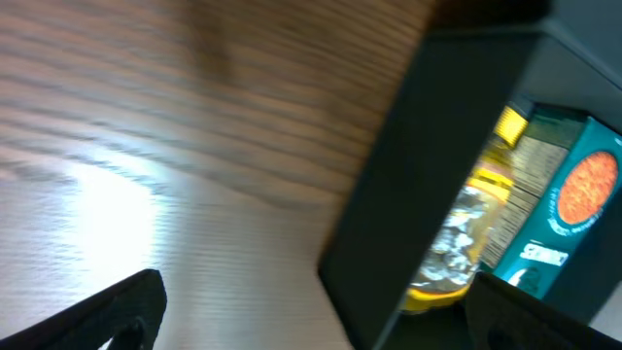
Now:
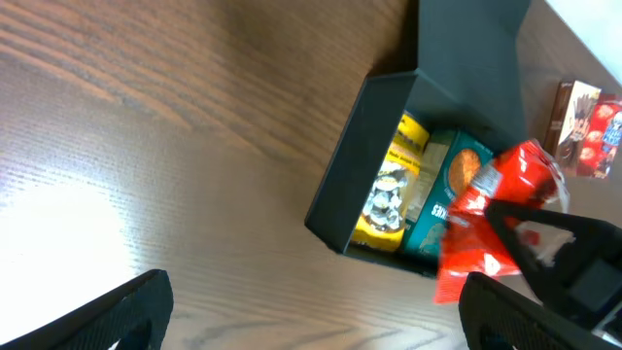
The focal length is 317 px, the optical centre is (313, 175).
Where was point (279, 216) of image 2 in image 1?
[305, 277]
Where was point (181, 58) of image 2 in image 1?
[99, 85]
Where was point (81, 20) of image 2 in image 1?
out of view
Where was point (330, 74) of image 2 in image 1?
[369, 60]
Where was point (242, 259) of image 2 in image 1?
[260, 335]
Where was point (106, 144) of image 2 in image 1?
[16, 242]
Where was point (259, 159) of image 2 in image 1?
[266, 214]
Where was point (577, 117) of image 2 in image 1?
out of view
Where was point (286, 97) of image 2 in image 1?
[296, 114]
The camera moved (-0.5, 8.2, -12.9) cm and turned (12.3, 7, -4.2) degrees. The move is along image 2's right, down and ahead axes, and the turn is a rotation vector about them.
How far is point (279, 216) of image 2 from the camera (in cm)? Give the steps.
Same point in image 1: (305, 277)
Lens distortion: small
With the camera's turn undone = (305, 277) rotated by (-12.3, -7, 4.2) degrees = (252, 358)
Disparity in y = 358 - 216 = 142 px
Pixels from centre = 358 - 175 = 183 px
Depth = (focal length * move down - pixels from centre * move ahead) / disparity = (317 * 8.2 - 183 * (-12.9)) / 142 = (2599.4 - (-2360.7)) / 142 = 4960.1 / 142 = 34.9 cm
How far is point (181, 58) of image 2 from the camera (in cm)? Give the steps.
Same point in image 1: (99, 85)
Lens distortion: small
With the camera's turn undone = (99, 85) rotated by (-12.3, -7, 4.2) degrees = (54, 133)
Disparity in x = 54 - 181 = -127 px
Pixels from centre = 54 - 313 = -259 px
Depth = (focal length * move right - pixels from centre * move ahead) / disparity = (317 * (-0.5) - (-259) * (-12.9)) / (-127) = (-158.5 - 3341.1) / (-127) = -3499.6 / (-127) = 27.6 cm
